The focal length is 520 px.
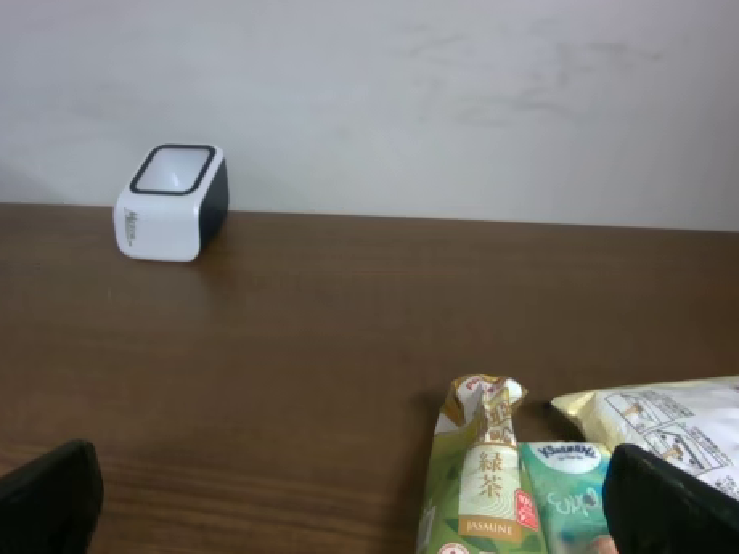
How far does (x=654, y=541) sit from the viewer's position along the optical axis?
82 millimetres

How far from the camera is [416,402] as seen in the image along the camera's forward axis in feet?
1.168

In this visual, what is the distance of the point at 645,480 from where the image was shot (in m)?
0.084

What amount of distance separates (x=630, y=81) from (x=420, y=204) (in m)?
0.261

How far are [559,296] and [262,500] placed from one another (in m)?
0.322

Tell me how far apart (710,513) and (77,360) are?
1.378ft

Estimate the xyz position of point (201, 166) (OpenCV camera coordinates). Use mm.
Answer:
(-181, -119, 554)

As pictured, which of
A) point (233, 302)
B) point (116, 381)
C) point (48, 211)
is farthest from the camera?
point (48, 211)

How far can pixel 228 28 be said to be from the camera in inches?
22.02

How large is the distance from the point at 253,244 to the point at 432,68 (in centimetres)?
27.4

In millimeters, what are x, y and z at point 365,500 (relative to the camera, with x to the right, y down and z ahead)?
(-2, 123, 287)

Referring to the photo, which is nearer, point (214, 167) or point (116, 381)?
point (116, 381)

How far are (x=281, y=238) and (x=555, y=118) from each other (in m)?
0.332

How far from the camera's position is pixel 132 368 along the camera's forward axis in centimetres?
38.2

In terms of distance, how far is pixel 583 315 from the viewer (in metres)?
0.455

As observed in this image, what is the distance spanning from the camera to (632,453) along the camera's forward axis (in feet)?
0.292

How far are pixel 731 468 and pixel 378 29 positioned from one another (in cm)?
49.3

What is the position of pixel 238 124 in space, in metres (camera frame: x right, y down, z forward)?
(-0.154, -0.180, 0.608)

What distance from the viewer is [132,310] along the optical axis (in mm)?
450

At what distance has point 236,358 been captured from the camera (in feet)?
1.297

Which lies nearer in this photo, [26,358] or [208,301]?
[26,358]

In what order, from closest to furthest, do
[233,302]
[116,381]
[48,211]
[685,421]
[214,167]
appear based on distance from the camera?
[685,421], [116,381], [233,302], [214,167], [48,211]
